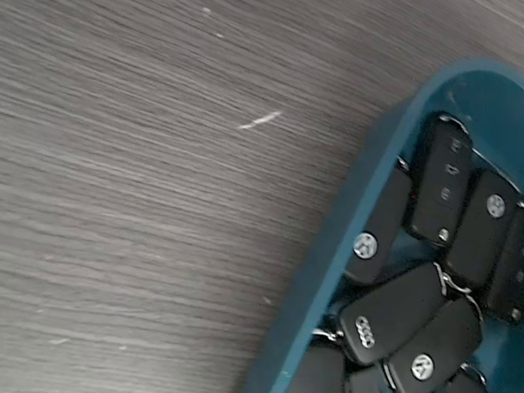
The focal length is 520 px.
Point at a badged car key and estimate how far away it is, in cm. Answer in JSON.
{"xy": [421, 367], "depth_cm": 27.9}
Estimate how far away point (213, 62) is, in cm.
25.8
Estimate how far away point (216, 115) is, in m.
0.26
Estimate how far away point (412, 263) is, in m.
0.29
